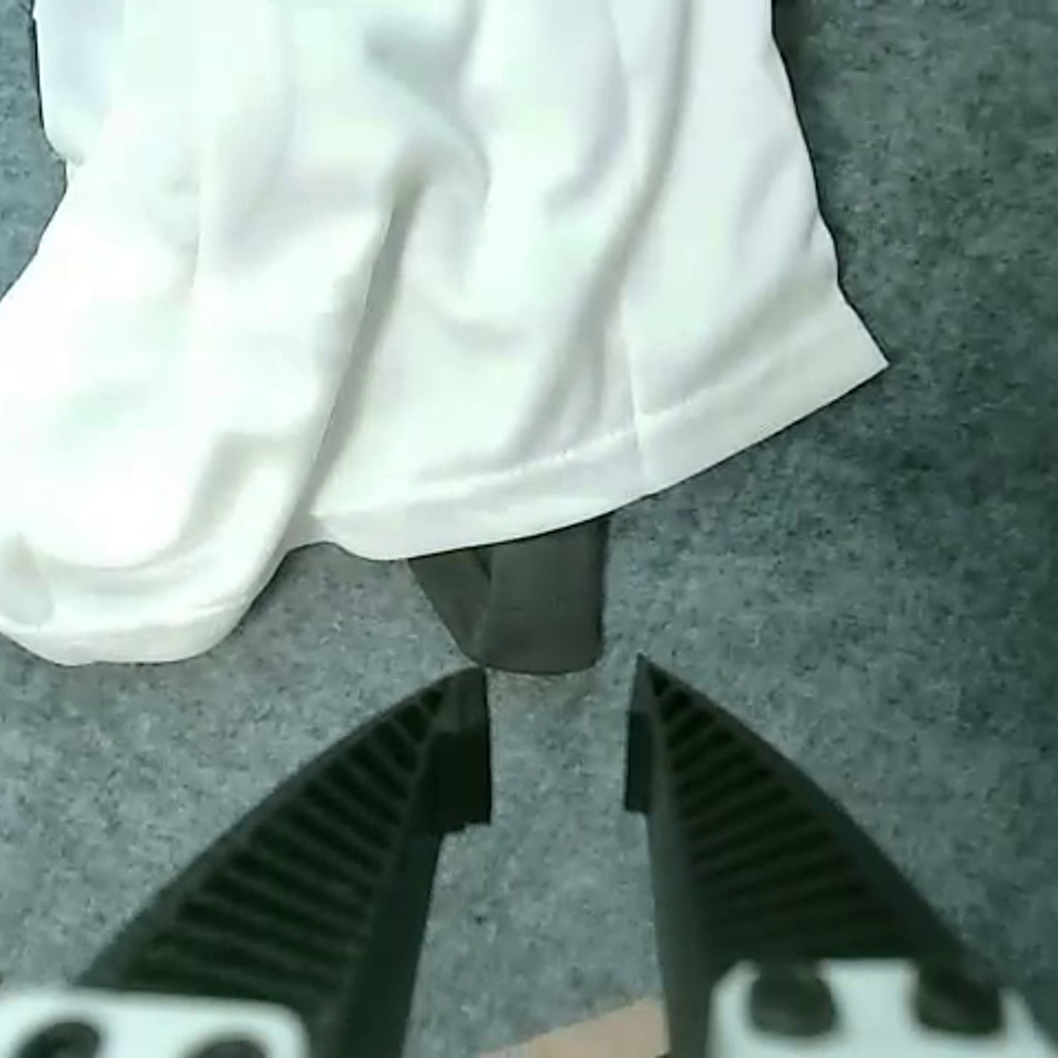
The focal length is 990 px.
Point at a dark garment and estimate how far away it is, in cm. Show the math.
Position in the image: (516, 607)
Endpoints: (509, 543), (538, 672)
Size in the image = √((538 − 509)² + (672 − 543)²) = 132 px
Physical size ≈ 3.3 cm
Distance from the camera = focal length × physical size ÷ size in the image = 990 × 3.3 ÷ 132 = 24.8 cm
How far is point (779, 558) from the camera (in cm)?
24.7
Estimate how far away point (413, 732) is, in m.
0.118
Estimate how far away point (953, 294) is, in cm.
23.8
